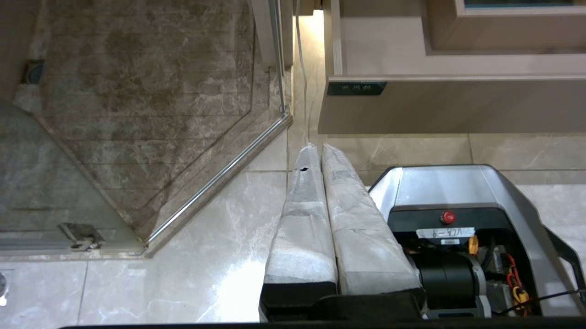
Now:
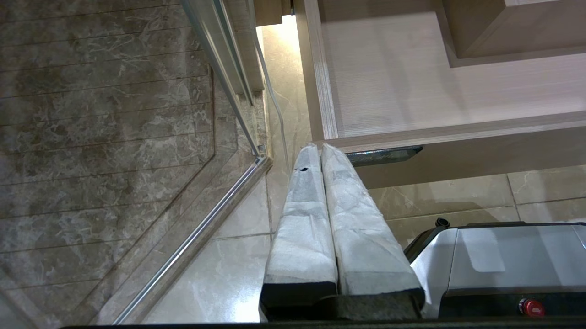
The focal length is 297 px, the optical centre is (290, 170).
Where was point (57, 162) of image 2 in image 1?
[133, 104]
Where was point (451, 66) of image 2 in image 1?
[427, 54]
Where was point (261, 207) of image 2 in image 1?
[282, 151]
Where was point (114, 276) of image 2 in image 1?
[169, 189]
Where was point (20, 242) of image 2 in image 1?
[104, 158]
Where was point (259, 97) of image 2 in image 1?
[288, 70]
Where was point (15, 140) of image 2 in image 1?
[104, 86]
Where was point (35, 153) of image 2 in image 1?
[118, 96]
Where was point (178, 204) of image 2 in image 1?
[220, 143]
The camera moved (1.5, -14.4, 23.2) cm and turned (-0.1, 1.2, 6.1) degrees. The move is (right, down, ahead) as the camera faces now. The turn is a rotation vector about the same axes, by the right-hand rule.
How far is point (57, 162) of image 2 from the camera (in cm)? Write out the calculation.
In image 1: (133, 104)
Lens distortion: small
Without the rotation = (133, 104) rotated by (0.1, -1.2, -6.1) degrees = (119, 120)
Shift in x = 119 - 57 = 62 px
Pixels from centre = 119 - 290 = -171 px
Depth = (focal length * move right - pixels from centre * move ahead) / shift = (297 * 1.5 - (-171) * 23.2) / 62 = (445.5 - (-3967.2)) / 62 = 4412.7 / 62 = 71.2 cm
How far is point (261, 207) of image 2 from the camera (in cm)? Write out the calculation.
In image 1: (282, 151)
Lens distortion: small
Without the rotation = (282, 151) rotated by (0.1, -1.2, -6.1) degrees = (274, 152)
Shift in y = 152 - 207 = -55 px
Pixels from centre = 152 - 170 = -18 px
Depth = (focal length * move down - pixels from centre * move ahead) / shift = (297 * (-14.4) - (-18) * 23.2) / (-55) = (-4276.8 - (-417.6)) / (-55) = -3859.2 / (-55) = 70.2 cm
